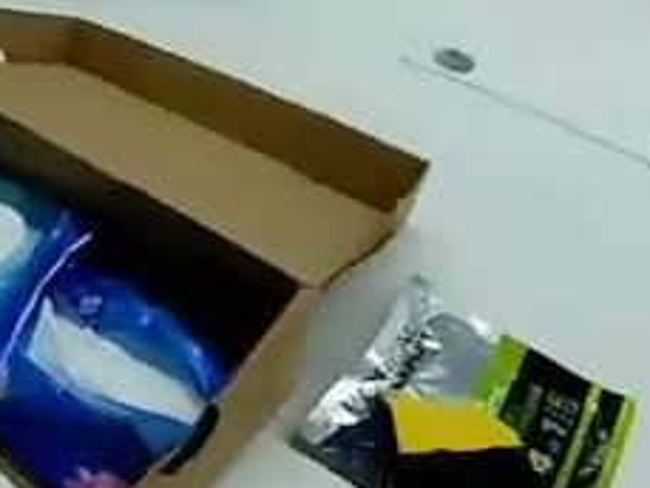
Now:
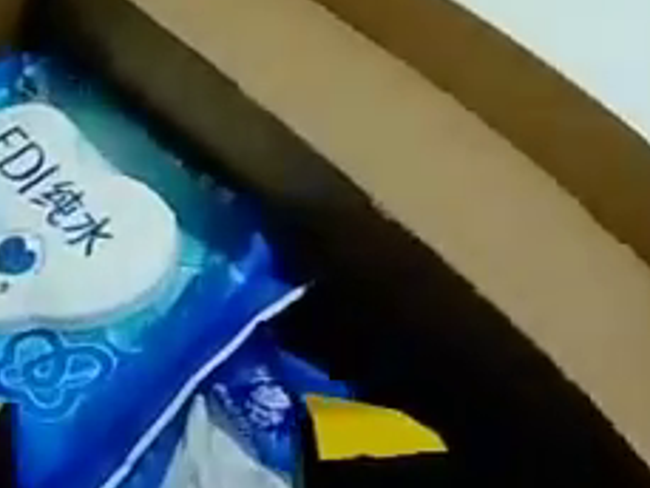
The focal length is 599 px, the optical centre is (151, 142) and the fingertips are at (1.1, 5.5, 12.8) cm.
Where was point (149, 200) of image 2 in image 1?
[5, 211]
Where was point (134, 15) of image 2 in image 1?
out of view
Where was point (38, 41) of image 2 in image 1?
out of view
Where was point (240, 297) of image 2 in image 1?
[58, 244]
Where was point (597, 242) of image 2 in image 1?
[299, 189]
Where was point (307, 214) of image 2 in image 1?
[104, 205]
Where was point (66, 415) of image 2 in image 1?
out of view
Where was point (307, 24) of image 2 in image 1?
[97, 95]
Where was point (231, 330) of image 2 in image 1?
[57, 262]
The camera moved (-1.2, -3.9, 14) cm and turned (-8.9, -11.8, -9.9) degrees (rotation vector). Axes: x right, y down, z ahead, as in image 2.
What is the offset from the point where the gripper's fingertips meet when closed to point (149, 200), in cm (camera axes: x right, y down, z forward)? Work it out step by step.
Match in image 1: (5, 211)
Lens distortion: small
With the camera's turn undone = (5, 211) rotated by (8.9, 11.8, 9.9) degrees = (130, 102)
Parallax in y = 102 - 200 = -98 px
Pixels from centre = 102 - 142 = -40 px
Depth = (focal length * move down - pixels from centre * move ahead) / parallax = (599 * (-3.9) - (-40) * 14) / (-98) = (-2336.1 - (-560)) / (-98) = -1776.1 / (-98) = 18.1 cm
Right of the camera = (x - centre x) * depth / focal length = (149 - 151) * 18.1 / 599 = -0.1 cm
Down from the camera = (y - centre y) * depth / focal length = (200 - 142) * 18.1 / 599 = 1.8 cm
Offset = (right, down, depth) - fingertips = (-0.1, 1.8, 18.1) - (1.1, 5.5, 12.8) = (-1.2, -3.7, 5.3) cm
Between the fingers? no
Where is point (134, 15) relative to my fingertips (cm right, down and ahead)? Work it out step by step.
Match in image 1: out of view, so can't triangulate
Depth: about 18.9 cm
Right of the camera = (x - centre x) * depth / focal length = (134 - 151) * 18.9 / 599 = -0.5 cm
Down from the camera = (y - centre y) * depth / focal length = (15 - 142) * 18.9 / 599 = -4.0 cm
Offset = (right, down, depth) - fingertips = (-0.5, -4.0, 18.9) - (1.1, 5.5, 12.8) = (-1.6, -9.5, 6.1) cm
Between the fingers? no
